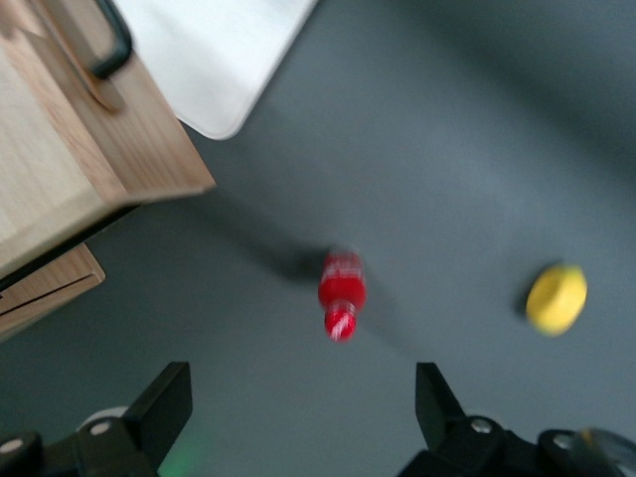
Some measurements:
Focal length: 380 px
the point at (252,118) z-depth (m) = 0.49
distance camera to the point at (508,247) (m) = 0.50
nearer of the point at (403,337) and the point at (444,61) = point at (444,61)
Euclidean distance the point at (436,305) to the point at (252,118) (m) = 0.35
